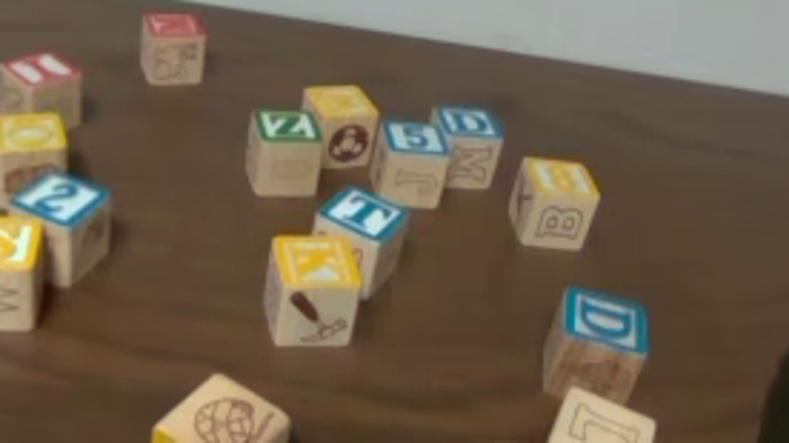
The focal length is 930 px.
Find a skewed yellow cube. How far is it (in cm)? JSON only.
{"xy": [315, 281], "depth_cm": 33.8}
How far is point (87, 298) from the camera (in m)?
0.360
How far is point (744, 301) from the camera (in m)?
0.413
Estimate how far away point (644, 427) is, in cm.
29.0
